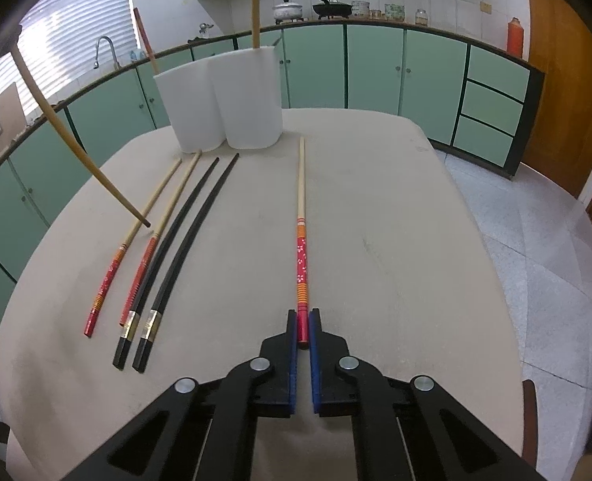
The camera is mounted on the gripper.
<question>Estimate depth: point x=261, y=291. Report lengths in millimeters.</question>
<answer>142 millimeters</answer>
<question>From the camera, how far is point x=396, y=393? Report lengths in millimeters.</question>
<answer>64 millimeters</answer>
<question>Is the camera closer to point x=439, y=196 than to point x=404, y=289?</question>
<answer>No</answer>
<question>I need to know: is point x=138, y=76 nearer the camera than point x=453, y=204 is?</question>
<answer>No</answer>
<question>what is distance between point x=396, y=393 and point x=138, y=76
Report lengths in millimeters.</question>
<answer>1717 millimeters</answer>
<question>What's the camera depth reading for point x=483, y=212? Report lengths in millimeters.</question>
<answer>895 millimeters</answer>
